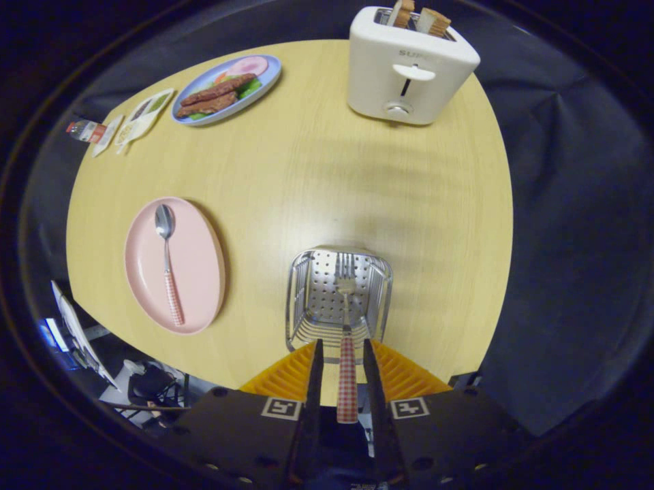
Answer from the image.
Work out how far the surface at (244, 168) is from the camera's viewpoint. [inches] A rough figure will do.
10in or so.
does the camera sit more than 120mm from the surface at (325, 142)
yes
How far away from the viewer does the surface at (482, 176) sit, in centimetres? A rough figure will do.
It's roughly 25cm from the lens.
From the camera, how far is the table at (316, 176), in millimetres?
That's 257mm.
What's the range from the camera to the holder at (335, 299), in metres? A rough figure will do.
Depth: 0.25m.
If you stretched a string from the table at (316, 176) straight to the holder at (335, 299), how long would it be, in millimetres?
Approximately 170mm.
